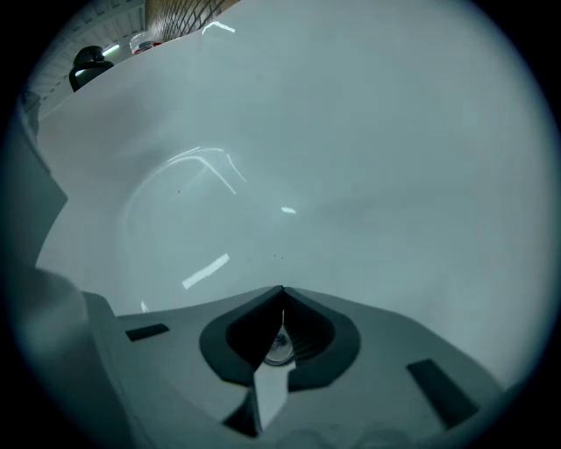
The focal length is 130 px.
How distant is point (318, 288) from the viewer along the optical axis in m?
0.17

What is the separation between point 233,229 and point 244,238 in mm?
31

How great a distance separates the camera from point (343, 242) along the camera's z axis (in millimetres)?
178

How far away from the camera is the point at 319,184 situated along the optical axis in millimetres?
208

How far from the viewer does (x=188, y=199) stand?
306 millimetres

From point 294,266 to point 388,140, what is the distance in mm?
211

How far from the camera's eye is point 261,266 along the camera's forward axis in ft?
0.68

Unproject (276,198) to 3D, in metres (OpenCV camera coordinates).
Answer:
(-0.006, -0.046, 0.254)

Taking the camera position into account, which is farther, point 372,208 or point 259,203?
point 259,203

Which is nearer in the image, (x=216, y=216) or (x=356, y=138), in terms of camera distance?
(x=356, y=138)

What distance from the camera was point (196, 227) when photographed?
259 millimetres

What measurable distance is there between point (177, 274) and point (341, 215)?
12.68 inches

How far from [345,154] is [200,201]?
319 mm

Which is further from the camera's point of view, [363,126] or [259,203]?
[259,203]

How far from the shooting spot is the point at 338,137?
0.516ft

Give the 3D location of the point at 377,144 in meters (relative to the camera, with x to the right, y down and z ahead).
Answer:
(0.118, -0.094, 0.124)

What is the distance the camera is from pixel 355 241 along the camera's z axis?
16.8 cm
